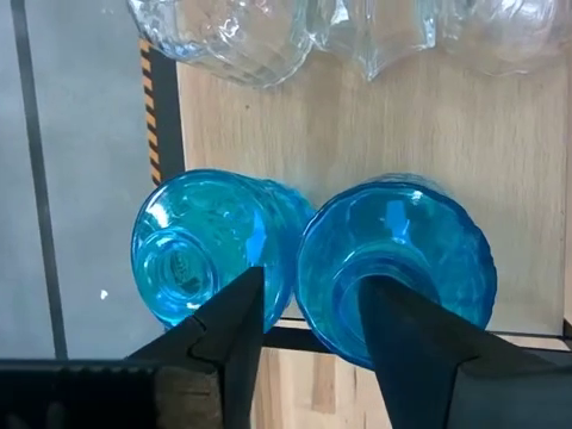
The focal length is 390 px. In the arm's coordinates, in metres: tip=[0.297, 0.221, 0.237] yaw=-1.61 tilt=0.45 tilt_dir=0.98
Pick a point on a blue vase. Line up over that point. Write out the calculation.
Blue vase: pixel (342, 256)
Spot straight below the gripper: (318, 285)
Offset right in the image ~ 0.006 m
Offset up in the image ~ 0.008 m
Image right, in the arm's axes = (cos(yaw), sin(yaw)) = (cos(-1.61), sin(-1.61)) = (-0.039, -0.999)
Image up, in the arm's axes = (-sin(yaw), cos(yaw)) = (0.999, -0.039)
Move = offset right * image right + offset up * image up = 0.006 * (-0.039, -0.999) + 0.008 * (0.999, -0.039) = (0.008, -0.006) m
Target = tip + move = (0.297, 0.221) + (0.008, -0.006) = (0.305, 0.215) m
Distance to move = sqrt(0.008**2 + (-0.006)**2) = 0.010 m
Lined up before the move (within 0.02 m)? 0.010 < 0.02, so yes
